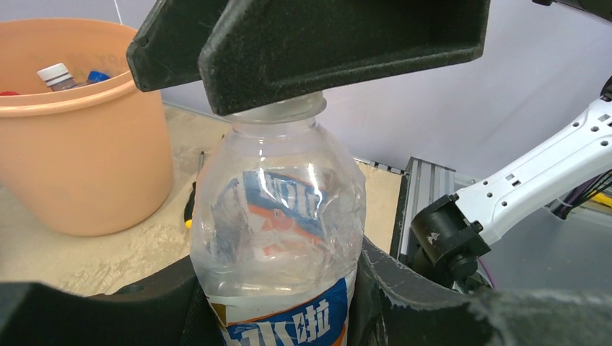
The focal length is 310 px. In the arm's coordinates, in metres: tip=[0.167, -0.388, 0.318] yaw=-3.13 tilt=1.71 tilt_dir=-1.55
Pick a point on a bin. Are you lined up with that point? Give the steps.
Bin: pixel (86, 153)
Where the gripper would land if lowered straight down: below the picture
Error right in the picture ≈ -0.246 m
Error up in the picture ≈ 0.197 m
Picture right, in the arm's axes = (cos(yaw), sin(yaw)) = (cos(-3.13), sin(-3.13)) = (-1.000, -0.012)
Picture up, in the arm's axes = (-sin(yaw), cos(yaw)) = (0.012, -1.000)
Move = error right × picture right + error up × picture up = -0.246 × (-1.000, -0.012) + 0.197 × (0.012, -1.000) = (0.248, -0.194) m
Target = tip + move = (0.167, -0.388) + (0.248, -0.194) = (0.415, -0.582) m
Length of the move = √(0.248² + (-0.194)²) = 0.315 m
Lined up (within 0.02 m)? 0.315 ≥ 0.02, so no
